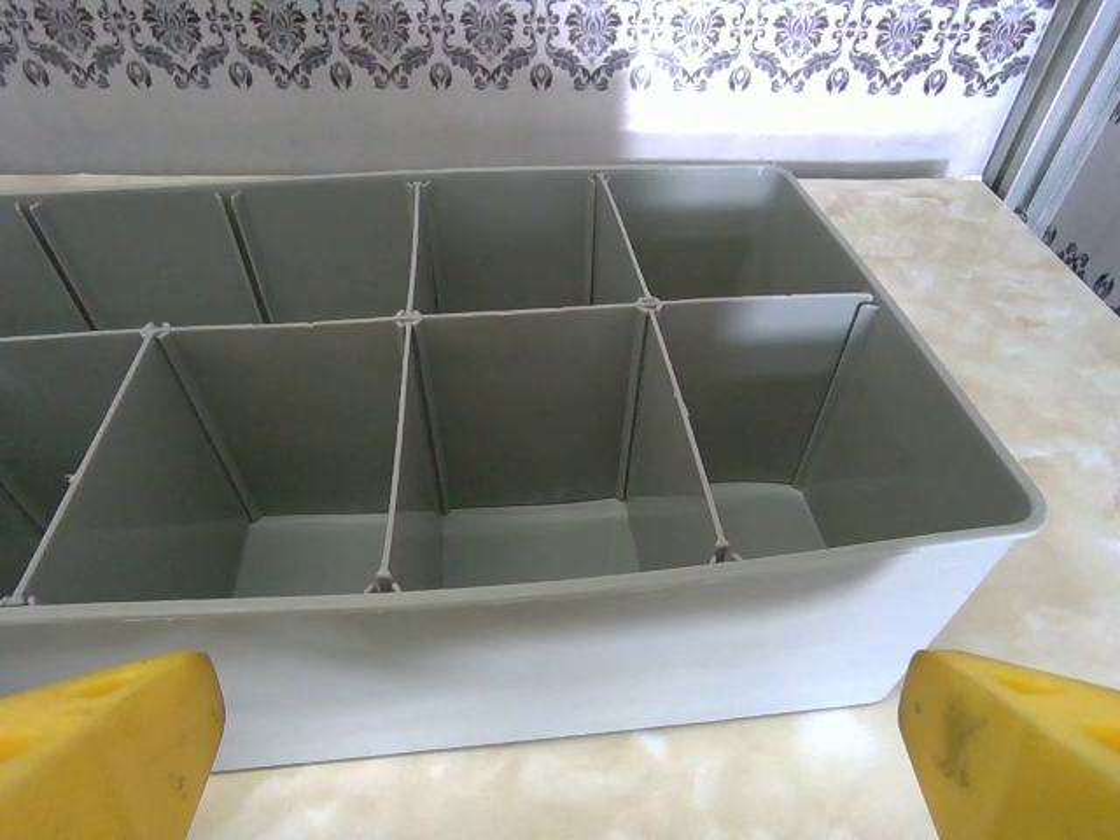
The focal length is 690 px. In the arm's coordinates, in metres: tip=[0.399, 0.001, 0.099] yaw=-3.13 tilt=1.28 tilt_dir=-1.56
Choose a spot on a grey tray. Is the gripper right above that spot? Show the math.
Grey tray: pixel (525, 657)
Spot straight below the gripper: below the image
Offset right in the image ≈ -0.008 m
Offset up in the image ≈ 0.024 m
Image right, in the arm's axes = (cos(yaw), sin(yaw)) = (cos(-3.13), sin(-3.13)) = (-1.000, -0.012)
Image up, in the arm's axes = (-sin(yaw), cos(yaw)) = (0.012, -1.000)
Move = offset right · image right + offset up · image up = -0.008 · (-1.000, -0.012) + 0.024 · (0.012, -1.000) = (0.008, -0.024) m
Goal = tip + move = (0.399, 0.001) + (0.008, -0.024) = (0.407, -0.023) m
Length of the move = √(0.008² + (-0.024)²) = 0.025 m
Lined up (within 0.02 m)? 0.025 ≥ 0.02, so no
